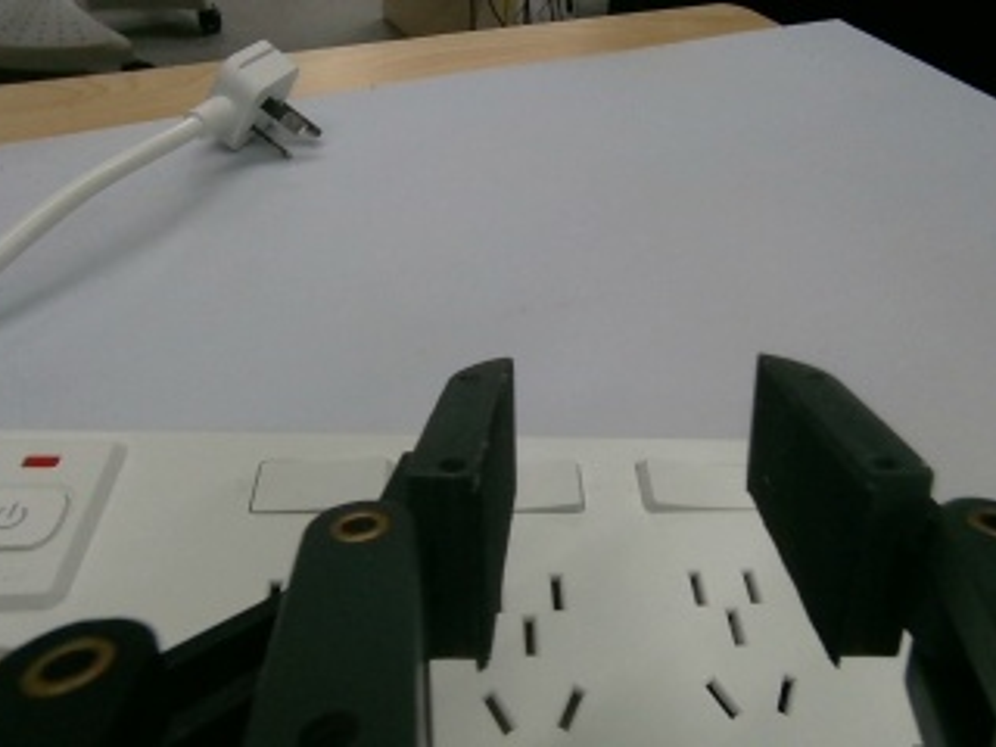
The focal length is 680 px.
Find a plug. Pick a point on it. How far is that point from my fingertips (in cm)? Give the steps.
Where the fingertips would meet: pixel (621, 418), depth ~ 11.4 cm
Plug: pixel (244, 110), depth ~ 25.8 cm
Ahead = object depth - fingertip depth = 25.8 - 11.4 = 14.4 cm
Right of the fingertips ~ -13.2 cm
Down from the fingertips ~ -10.9 cm
Distance = sqrt(ahead**2 + right**2 + down**2) = sqrt(14.4**2 + (-13.2)**2 + (-10.9)**2) = 22.4 cm
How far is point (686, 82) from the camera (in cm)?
39.7
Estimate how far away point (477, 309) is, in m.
0.236
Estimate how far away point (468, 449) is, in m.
0.080
